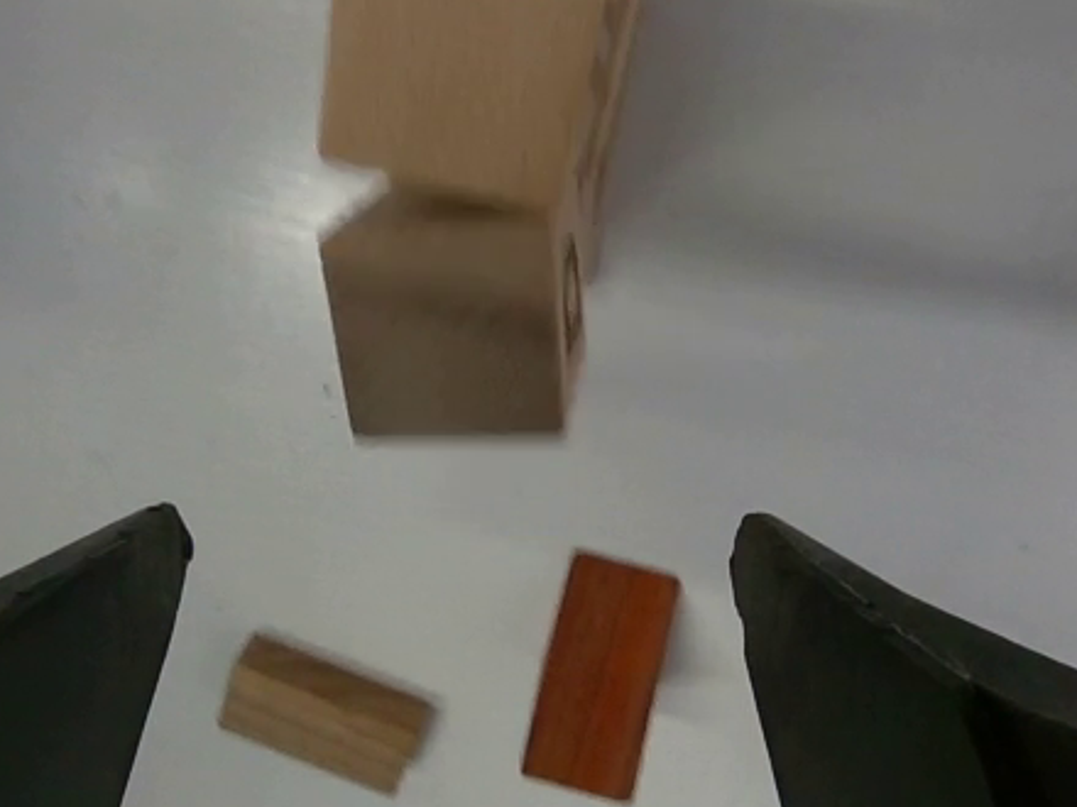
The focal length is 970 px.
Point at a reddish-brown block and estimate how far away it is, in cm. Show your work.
Location: (613, 619)
Opposite edges: (575, 787), (627, 563)
Span in the image = √((627 - 575)² + (787 - 563)²) = 230 px
Real span ≈ 5.8 cm
Distance from the camera = focal length · real span / span in the image = 970 · 5.8 / 230 = 24.5 cm
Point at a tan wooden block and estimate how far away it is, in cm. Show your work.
Location: (473, 25)
Opposite edges: (331, 35), (602, 75)
Span in the image = √((602 - 331)² + (75 - 35)²) = 274 px
Real span ≈ 3.1 cm
Distance from the camera = focal length · real span / span in the image = 970 · 3.1 / 274 = 11.0 cm
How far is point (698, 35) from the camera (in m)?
0.197
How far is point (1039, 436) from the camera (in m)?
0.222
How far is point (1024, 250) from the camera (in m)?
0.204
